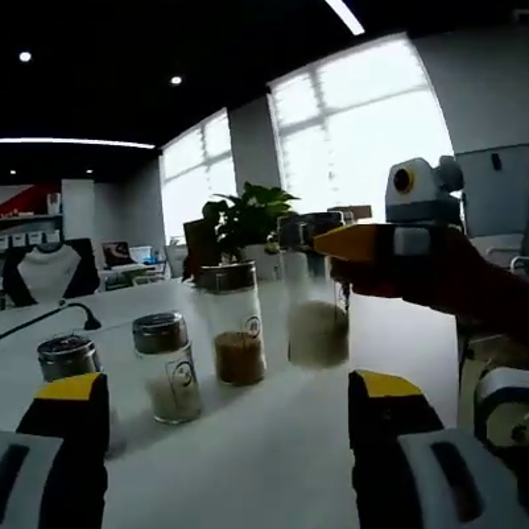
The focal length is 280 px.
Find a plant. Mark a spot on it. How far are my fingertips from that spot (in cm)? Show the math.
Where the fingertips would meet: at (225, 361), depth ≈ 12.4 cm
Plant: at (243, 219), depth ≈ 100.0 cm
Ahead = object depth - fingertip depth = 100.0 - 12.4 = 87.6 cm
Right of the fingertips ≈ 4.9 cm
Down from the fingertips ≈ -17.8 cm
Distance = √(ahead² + right² + down²) = √(87.6² + 4.9² + (-17.8)²) = 89.5 cm
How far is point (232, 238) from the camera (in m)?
1.008
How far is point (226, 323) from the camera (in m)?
0.255
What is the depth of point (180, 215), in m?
4.099
